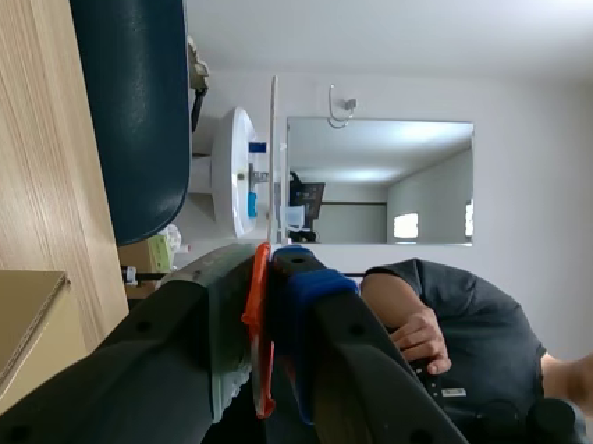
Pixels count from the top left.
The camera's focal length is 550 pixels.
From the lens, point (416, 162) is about 283.9 cm away.
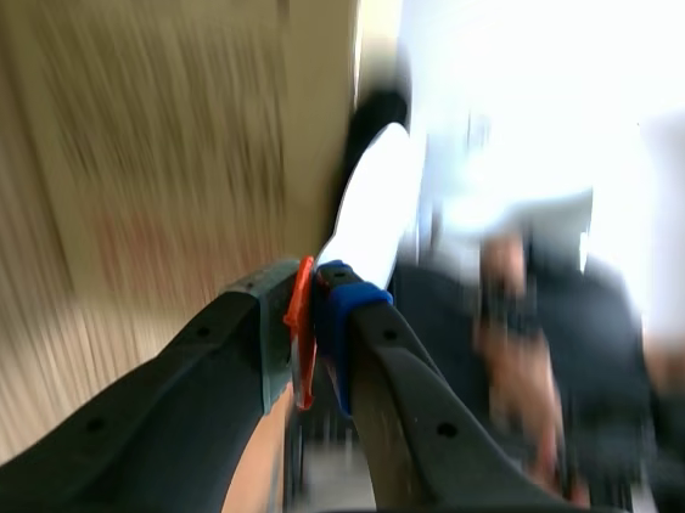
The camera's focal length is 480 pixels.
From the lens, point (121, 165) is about 15.1 cm away.
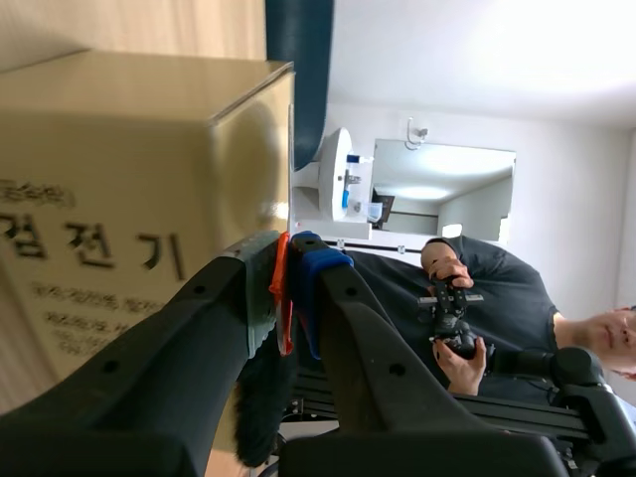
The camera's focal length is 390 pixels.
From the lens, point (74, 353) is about 18.1 cm away.
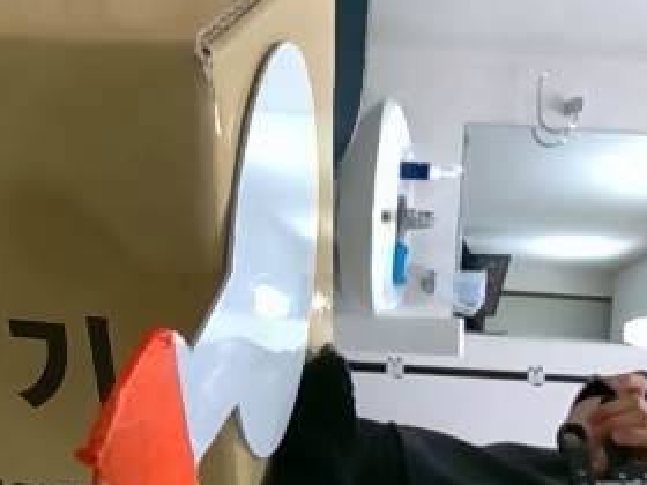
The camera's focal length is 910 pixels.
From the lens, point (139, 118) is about 11.8 cm away.
